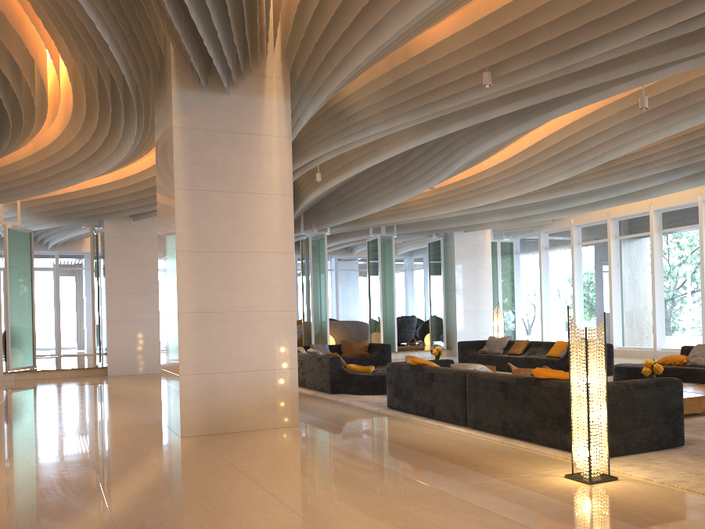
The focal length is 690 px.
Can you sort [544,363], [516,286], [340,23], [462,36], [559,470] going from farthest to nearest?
[516,286] → [544,363] → [462,36] → [340,23] → [559,470]

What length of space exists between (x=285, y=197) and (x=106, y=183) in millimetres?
7988

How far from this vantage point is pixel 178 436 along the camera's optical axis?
7.04 metres

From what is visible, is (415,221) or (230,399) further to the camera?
(415,221)

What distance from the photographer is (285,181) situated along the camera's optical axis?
25.0ft

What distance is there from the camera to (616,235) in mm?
17419

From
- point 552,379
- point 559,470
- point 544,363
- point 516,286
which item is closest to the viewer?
point 559,470

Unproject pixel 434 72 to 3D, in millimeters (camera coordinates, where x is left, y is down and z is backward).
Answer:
(-890, -2065, -7620)

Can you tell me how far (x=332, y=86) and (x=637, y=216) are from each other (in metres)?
11.8

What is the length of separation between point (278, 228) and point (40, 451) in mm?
3175

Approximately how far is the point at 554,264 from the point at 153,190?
37.2ft

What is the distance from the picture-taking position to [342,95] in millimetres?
8922

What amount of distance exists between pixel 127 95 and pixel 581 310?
13.3 m

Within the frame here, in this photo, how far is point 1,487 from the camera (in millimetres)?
5004

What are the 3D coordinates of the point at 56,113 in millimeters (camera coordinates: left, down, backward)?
(3990, -2022, -9741)

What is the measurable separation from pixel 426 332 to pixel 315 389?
13059 mm

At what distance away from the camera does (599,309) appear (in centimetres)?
1792

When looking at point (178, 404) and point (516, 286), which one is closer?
point (178, 404)

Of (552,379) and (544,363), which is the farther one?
(544,363)

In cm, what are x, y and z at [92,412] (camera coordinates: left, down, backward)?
(343, 196, -920)

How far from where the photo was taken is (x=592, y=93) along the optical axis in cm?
782

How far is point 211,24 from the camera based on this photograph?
6436 millimetres

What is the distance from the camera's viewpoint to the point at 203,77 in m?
7.08
